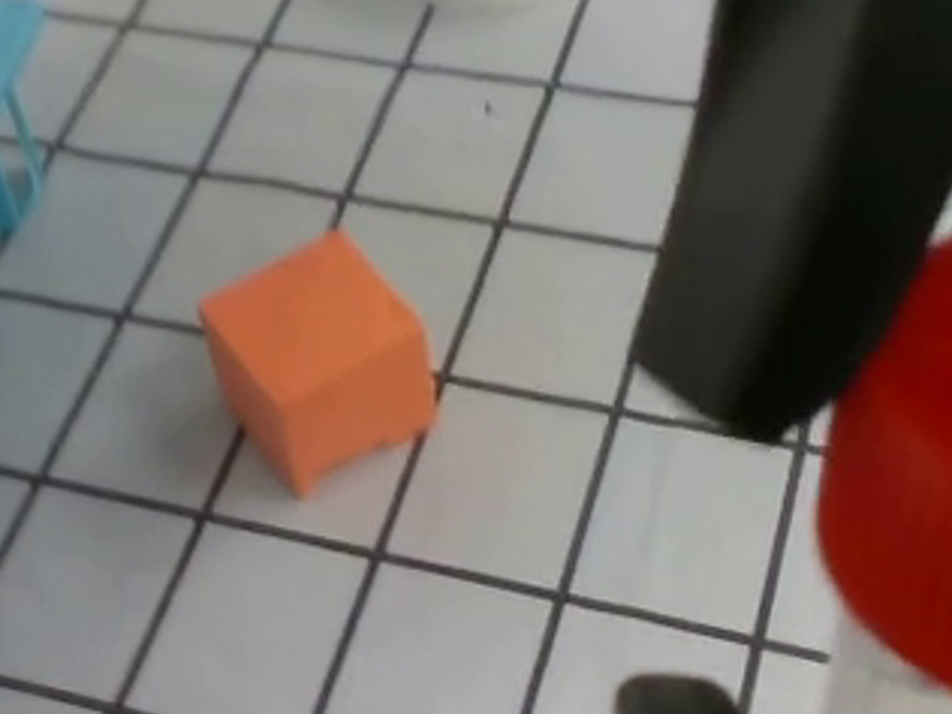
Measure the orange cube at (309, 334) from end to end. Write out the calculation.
True size ≈ 4.6 cm
Opposite edges: (272, 264), (372, 453)
Size in pixels = √((372 - 272)² + (453 - 264)²) = 214 px
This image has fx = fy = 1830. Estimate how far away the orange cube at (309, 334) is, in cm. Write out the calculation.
Depth = focal length × true size / size in pixels = 1830 × 4.6 / 214 = 39.3 cm
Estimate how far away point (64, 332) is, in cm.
43.4
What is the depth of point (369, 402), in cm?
38.2
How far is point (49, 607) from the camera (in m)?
0.39
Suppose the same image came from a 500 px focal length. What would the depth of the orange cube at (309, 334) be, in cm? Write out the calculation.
Depth = focal length × true size / size in pixels = 500 × 4.6 / 214 = 10.7 cm
